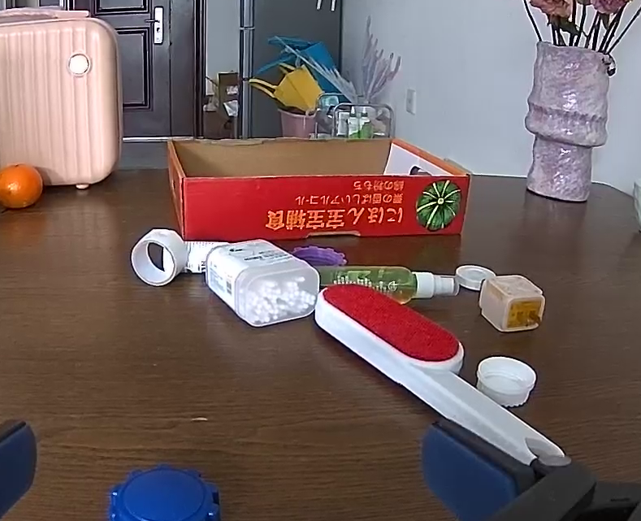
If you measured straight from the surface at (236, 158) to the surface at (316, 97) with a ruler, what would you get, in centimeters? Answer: ~211.1 centimeters
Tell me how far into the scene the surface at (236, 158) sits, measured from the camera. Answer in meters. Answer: ~0.827 meters
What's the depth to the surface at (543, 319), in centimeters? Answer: ~51.3 centimeters
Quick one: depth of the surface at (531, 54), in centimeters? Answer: ~138.3 centimeters
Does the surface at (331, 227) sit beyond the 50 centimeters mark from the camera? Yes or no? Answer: yes
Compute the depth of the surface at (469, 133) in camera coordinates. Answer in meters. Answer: ~1.766 meters
